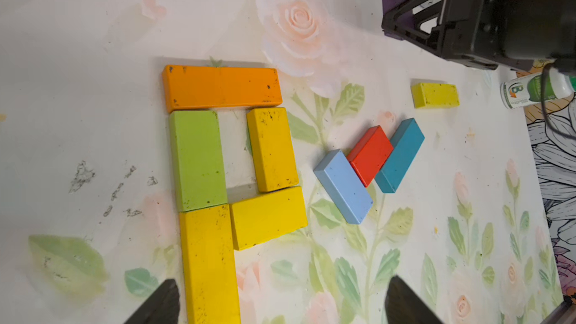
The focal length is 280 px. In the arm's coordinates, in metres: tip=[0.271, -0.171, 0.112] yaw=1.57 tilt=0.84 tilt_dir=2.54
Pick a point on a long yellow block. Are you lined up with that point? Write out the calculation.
Long yellow block: at (211, 289)
Spot straight below the gripper: (204, 252)
Error right in the picture ~ 0.005 m
Error up in the picture ~ -0.022 m
Picture right, in the arm's axes = (cos(yaw), sin(yaw)) = (cos(1.57), sin(1.57)) = (0.001, 1.000)
Picture up, in the arm's axes = (-sin(yaw), cos(yaw)) = (-1.000, 0.001)
Move = error right * picture right + error up * picture up = 0.005 * (0.001, 1.000) + (-0.022) * (-1.000, 0.001) = (0.022, 0.005) m
New position = tip + move = (0.271, -0.171) + (0.022, 0.005) = (0.293, -0.166) m
Distance to move = sqrt(0.022**2 + 0.005**2) = 0.023 m
Lined up (within 0.02 m)? 0.023 >= 0.02, so no
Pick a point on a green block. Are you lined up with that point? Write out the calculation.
Green block: at (198, 160)
Spot straight below the gripper: (204, 252)
Error right in the picture ~ -0.007 m
Error up in the picture ~ 0.053 m
Picture right, in the arm's axes = (cos(yaw), sin(yaw)) = (cos(1.57), sin(1.57)) = (0.001, 1.000)
Picture up, in the arm's axes = (-sin(yaw), cos(yaw)) = (-1.000, 0.001)
Move = error right * picture right + error up * picture up = -0.007 * (0.001, 1.000) + 0.053 * (-1.000, 0.001) = (-0.053, -0.007) m
New position = tip + move = (0.271, -0.171) + (-0.053, -0.007) = (0.218, -0.178) m
Distance to move = sqrt((-0.053)**2 + (-0.007)**2) = 0.053 m
Lined up (within 0.02 m)? 0.053 >= 0.02, so no
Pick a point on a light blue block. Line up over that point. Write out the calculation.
Light blue block: at (343, 186)
Spot straight below the gripper: (204, 252)
Error right in the picture ~ 0.121 m
Error up in the picture ~ 0.039 m
Picture right, in the arm's axes = (cos(yaw), sin(yaw)) = (cos(1.57), sin(1.57)) = (0.001, 1.000)
Picture up, in the arm's axes = (-sin(yaw), cos(yaw)) = (-1.000, 0.001)
Move = error right * picture right + error up * picture up = 0.121 * (0.001, 1.000) + 0.039 * (-1.000, 0.001) = (-0.039, 0.121) m
New position = tip + move = (0.271, -0.171) + (-0.039, 0.121) = (0.232, -0.050) m
Distance to move = sqrt((-0.039)**2 + 0.121**2) = 0.127 m
Already lined up (within 0.02 m)? 0.127 >= 0.02, so no
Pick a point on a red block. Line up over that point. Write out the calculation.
Red block: at (370, 154)
Spot straight below the gripper: (204, 252)
Error right in the picture ~ 0.160 m
Error up in the picture ~ 0.068 m
Picture right, in the arm's axes = (cos(yaw), sin(yaw)) = (cos(1.57), sin(1.57)) = (0.001, 1.000)
Picture up, in the arm's axes = (-sin(yaw), cos(yaw)) = (-1.000, 0.001)
Move = error right * picture right + error up * picture up = 0.160 * (0.001, 1.000) + 0.068 * (-1.000, 0.001) = (-0.068, 0.160) m
New position = tip + move = (0.271, -0.171) + (-0.068, 0.160) = (0.203, -0.011) m
Distance to move = sqrt((-0.068)**2 + 0.160**2) = 0.174 m
Already lined up (within 0.02 m)? 0.174 >= 0.02, so no
